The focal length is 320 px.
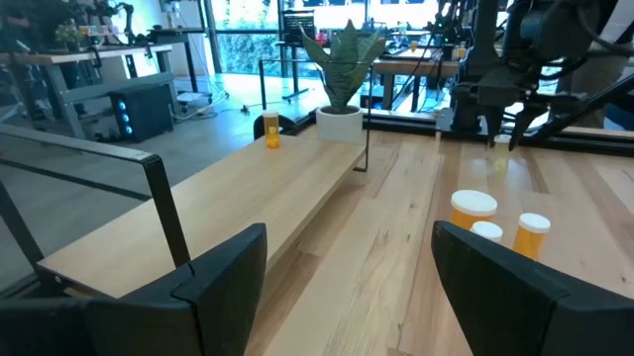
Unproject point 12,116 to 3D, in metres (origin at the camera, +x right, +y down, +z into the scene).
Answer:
(-2.941, -0.621, 3.035)

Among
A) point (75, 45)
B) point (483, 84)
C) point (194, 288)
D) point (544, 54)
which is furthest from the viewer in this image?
point (75, 45)

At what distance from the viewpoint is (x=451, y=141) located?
689 millimetres

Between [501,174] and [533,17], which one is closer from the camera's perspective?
[533,17]

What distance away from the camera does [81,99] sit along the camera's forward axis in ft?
9.22

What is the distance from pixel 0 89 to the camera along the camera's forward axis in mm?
2891

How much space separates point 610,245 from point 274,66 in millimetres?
4653

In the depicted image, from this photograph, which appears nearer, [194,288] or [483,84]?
[194,288]

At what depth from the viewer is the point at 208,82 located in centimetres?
455.0

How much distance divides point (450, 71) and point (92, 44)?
119.37 inches

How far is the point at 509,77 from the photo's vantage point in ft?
1.44

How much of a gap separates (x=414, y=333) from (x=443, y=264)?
0.21 m

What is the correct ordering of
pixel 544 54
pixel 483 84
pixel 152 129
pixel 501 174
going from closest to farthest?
1. pixel 544 54
2. pixel 483 84
3. pixel 501 174
4. pixel 152 129

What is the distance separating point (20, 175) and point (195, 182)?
297.2 cm

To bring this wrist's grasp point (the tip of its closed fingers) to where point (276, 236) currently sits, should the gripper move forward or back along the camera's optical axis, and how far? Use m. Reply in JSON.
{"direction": "forward", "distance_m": 0.215}

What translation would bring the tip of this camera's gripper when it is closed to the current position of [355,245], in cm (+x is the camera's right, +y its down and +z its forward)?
(3.1, 5.8, 27.2)

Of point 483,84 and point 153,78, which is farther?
point 153,78

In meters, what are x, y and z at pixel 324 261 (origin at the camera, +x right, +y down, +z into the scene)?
(0.005, 0.090, 0.359)

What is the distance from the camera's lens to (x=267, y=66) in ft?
15.07

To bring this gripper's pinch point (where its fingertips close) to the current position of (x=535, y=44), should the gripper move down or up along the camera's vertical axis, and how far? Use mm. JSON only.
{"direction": "up", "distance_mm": 185}

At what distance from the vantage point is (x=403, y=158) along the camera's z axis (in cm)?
61.4

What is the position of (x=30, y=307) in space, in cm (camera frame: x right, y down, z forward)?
(-3.2, 1.4, 3.5)

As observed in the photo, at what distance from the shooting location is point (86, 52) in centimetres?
266.6

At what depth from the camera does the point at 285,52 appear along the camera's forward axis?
4.27 m

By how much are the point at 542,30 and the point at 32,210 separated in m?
2.69

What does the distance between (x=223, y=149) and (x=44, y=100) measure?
1.78m

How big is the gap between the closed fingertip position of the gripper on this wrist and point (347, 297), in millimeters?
223
